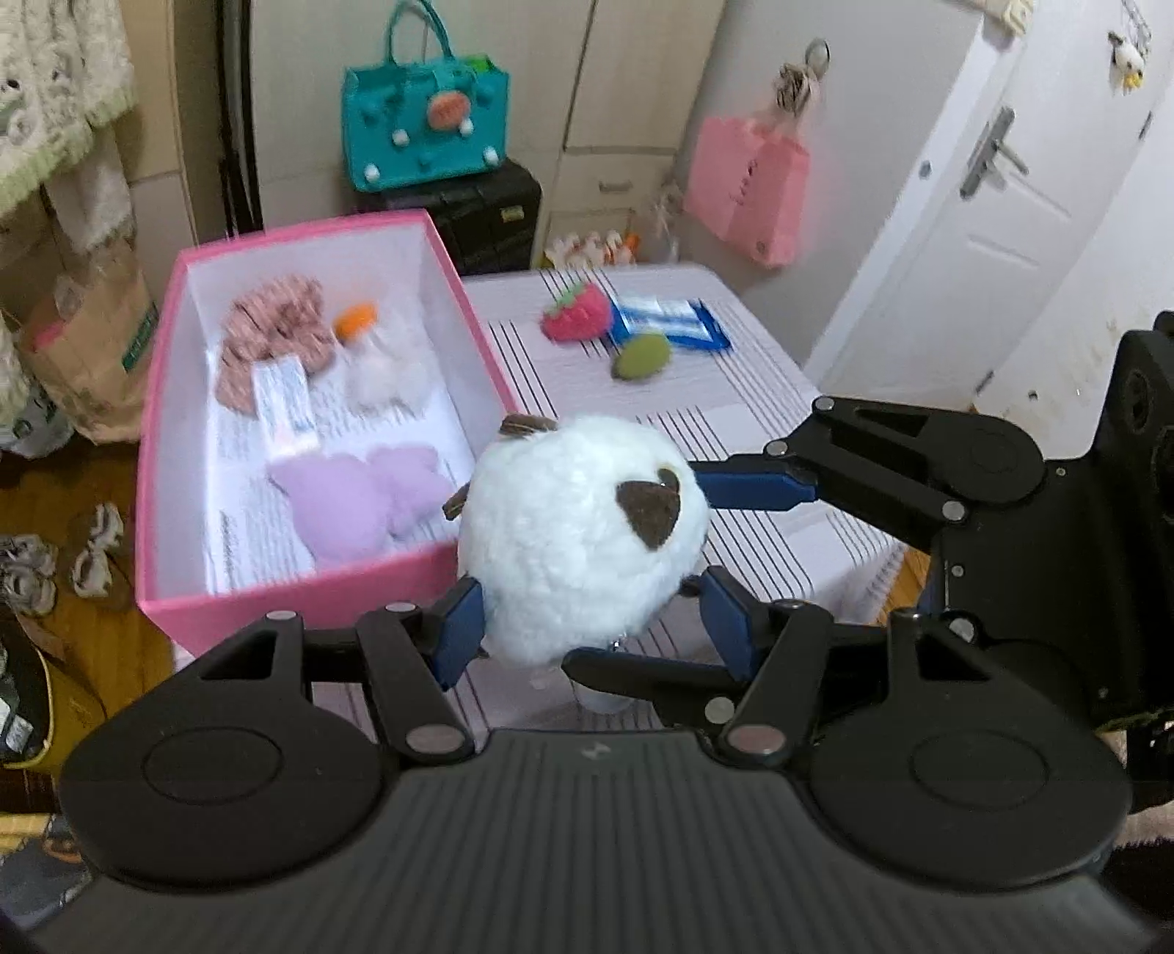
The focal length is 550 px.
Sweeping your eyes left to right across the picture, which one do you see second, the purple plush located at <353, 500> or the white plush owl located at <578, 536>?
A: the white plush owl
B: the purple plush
A

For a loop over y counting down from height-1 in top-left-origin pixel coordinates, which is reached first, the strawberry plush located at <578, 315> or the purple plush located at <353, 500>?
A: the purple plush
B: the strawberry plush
A

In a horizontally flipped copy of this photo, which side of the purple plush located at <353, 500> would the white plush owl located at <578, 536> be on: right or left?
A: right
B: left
B

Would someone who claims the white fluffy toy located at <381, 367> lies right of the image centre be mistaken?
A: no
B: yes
B

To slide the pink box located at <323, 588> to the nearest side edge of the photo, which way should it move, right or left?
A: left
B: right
A

